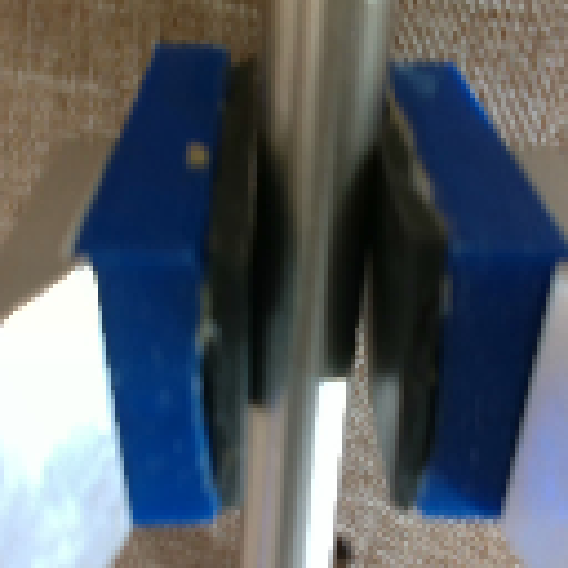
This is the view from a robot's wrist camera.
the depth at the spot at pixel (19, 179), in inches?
roughly 9.3 inches
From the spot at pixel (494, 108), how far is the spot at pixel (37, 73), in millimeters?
roughly 186 millimeters
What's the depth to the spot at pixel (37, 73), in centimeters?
roughly 22.8 centimeters
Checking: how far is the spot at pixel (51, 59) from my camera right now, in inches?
roughly 8.9 inches
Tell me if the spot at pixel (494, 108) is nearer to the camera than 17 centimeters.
no
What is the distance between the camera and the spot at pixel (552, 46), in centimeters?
roughly 21.4 centimeters
